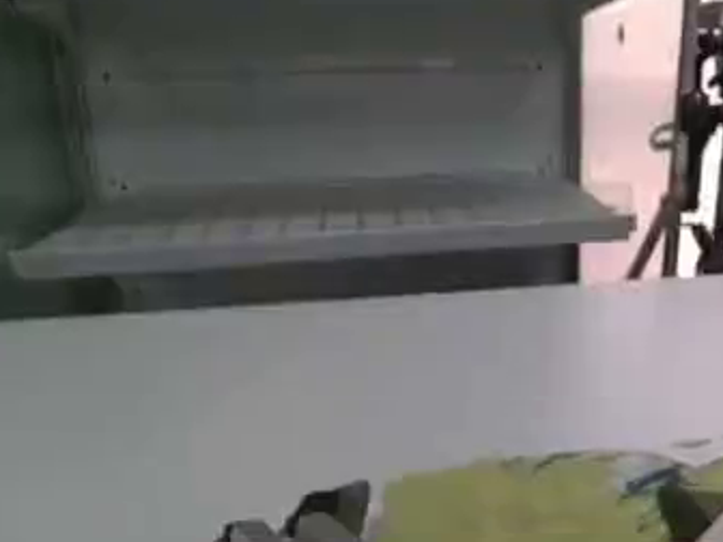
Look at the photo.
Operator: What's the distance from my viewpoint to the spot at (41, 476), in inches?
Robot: ~14.6 in
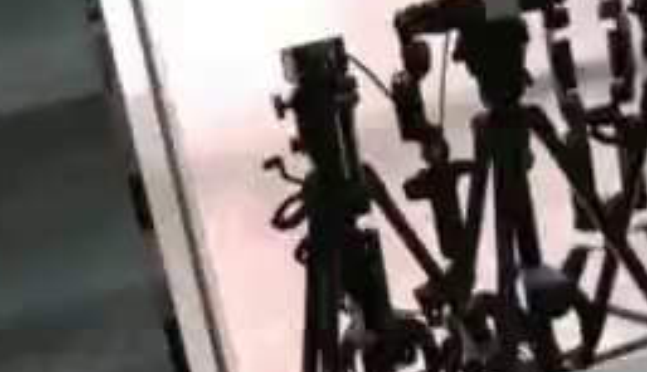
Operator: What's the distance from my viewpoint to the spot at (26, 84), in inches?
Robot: ~38.7 in
